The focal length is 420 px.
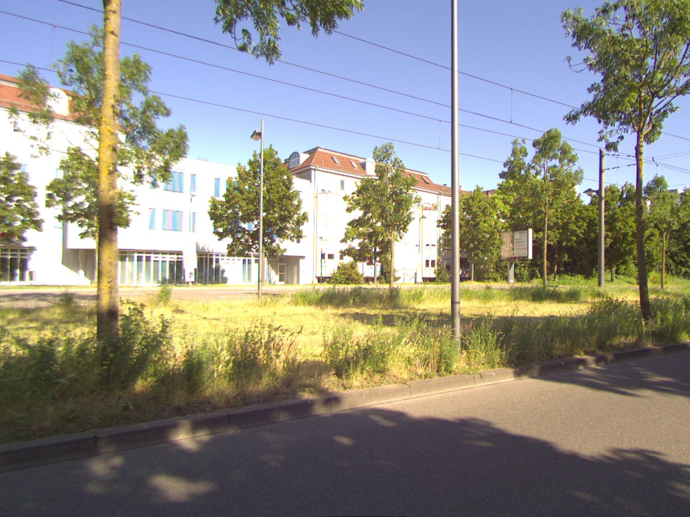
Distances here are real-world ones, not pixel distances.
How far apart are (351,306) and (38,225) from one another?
3031 cm

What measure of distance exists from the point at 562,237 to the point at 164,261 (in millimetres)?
38593

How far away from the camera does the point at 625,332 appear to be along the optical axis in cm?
750

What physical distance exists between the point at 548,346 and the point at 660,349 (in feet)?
8.85

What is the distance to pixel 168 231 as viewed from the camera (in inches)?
1482

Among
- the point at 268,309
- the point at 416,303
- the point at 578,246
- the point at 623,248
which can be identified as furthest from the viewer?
the point at 578,246

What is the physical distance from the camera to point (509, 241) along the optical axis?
138 feet

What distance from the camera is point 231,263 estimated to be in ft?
136

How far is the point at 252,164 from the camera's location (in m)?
30.7

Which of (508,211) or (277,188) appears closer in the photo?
(277,188)

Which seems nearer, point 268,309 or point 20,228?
point 268,309

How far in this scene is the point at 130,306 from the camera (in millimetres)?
4548

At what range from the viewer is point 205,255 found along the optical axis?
3991cm

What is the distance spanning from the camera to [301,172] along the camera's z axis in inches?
1963

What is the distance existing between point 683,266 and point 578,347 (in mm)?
60039

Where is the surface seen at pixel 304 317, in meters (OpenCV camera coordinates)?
(-0.98, 1.40, 10.44)

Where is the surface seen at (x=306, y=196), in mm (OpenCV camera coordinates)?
(-4165, -6494, 46378)

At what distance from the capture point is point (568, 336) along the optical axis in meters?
6.80

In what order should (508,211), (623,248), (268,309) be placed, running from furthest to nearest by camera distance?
(508,211)
(623,248)
(268,309)

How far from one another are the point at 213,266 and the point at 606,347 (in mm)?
37450

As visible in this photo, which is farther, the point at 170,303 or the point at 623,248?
the point at 623,248

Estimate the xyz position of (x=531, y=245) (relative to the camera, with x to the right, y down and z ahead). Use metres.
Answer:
(20.41, -1.36, 45.59)

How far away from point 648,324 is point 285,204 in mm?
24681
